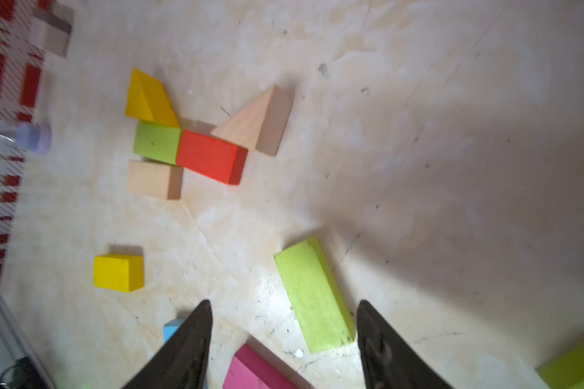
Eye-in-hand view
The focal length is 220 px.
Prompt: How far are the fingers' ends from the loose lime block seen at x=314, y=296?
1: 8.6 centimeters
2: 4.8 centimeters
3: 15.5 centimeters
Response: 2

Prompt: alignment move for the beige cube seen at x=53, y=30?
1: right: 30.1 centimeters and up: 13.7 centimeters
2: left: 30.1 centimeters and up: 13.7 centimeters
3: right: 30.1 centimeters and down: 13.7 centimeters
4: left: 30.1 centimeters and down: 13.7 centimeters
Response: 2

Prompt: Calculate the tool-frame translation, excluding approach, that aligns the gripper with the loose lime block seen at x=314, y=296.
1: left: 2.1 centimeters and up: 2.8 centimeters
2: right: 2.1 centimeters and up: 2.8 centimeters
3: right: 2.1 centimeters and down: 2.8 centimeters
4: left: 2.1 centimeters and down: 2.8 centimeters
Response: 3

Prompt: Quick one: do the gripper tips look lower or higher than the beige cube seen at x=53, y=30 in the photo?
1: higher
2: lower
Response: 2

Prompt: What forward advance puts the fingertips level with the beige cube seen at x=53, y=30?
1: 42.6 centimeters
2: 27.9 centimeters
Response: 2

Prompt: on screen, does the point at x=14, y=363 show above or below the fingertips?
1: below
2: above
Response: 1

